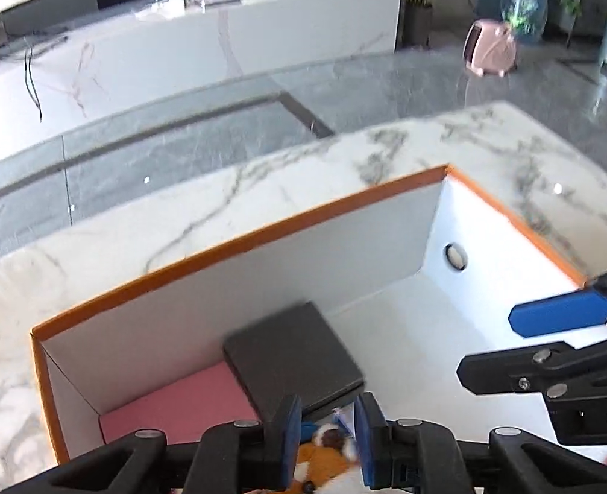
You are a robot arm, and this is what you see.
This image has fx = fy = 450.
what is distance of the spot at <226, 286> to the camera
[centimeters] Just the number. 26.9
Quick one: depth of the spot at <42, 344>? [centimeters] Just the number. 21.7
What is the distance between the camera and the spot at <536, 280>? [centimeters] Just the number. 27.3
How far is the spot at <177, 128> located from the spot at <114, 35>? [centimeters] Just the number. 41.4
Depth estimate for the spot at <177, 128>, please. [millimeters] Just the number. 1388
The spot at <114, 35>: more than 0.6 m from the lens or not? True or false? true
